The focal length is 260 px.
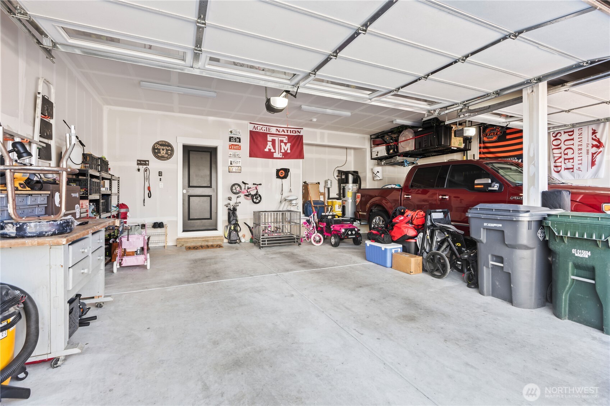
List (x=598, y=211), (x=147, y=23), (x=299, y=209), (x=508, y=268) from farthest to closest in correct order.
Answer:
(x=299, y=209), (x=598, y=211), (x=508, y=268), (x=147, y=23)

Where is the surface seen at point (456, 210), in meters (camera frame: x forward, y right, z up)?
(4.56, 2.61, -0.13)

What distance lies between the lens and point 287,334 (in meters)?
2.22

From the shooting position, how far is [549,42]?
2.63m

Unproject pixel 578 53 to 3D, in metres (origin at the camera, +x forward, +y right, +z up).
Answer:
(2.82, 2.92, 1.60)

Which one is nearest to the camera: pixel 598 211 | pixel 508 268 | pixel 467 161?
pixel 508 268

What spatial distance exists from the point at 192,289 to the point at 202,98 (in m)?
3.77

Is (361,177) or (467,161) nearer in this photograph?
(467,161)

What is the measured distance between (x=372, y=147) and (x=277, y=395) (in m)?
7.81

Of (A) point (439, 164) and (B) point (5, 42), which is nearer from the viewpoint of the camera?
(B) point (5, 42)

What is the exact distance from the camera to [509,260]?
2805mm

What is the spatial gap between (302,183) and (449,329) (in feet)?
19.2

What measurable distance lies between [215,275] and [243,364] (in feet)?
7.25

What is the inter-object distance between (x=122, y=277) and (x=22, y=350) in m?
2.39

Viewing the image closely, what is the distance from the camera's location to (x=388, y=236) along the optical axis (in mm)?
4535

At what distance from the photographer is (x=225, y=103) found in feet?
18.3

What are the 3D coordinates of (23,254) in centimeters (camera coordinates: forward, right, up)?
(170, -181, -33)

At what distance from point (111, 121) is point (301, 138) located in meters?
4.41

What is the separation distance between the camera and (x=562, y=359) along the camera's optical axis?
1.89 meters

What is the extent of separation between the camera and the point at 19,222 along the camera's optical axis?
5.46 ft

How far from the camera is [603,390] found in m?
1.60

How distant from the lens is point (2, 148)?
1.60 m

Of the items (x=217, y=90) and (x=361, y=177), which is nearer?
(x=217, y=90)
